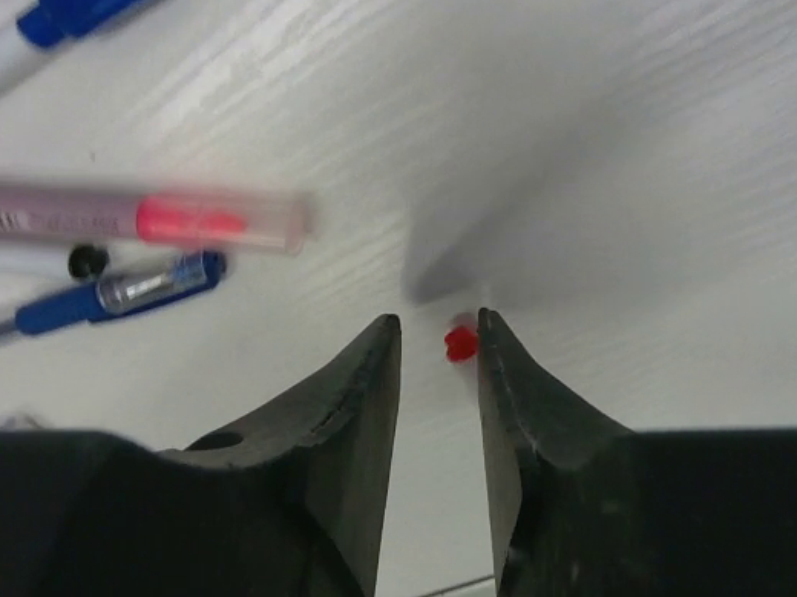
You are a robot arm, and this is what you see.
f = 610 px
* **forward gripper travel left to the red-ended pen at <196, 221> (meters):** 0.02
* **L/R of the blue-capped pen at <124, 294> w.r.t. gripper:** left
* **L/R of the red-ended pen at <196, 221> w.r.t. gripper:** left
* **the blue-capped pen at <124, 294> depth along approach from fingertips (meters):** 0.01
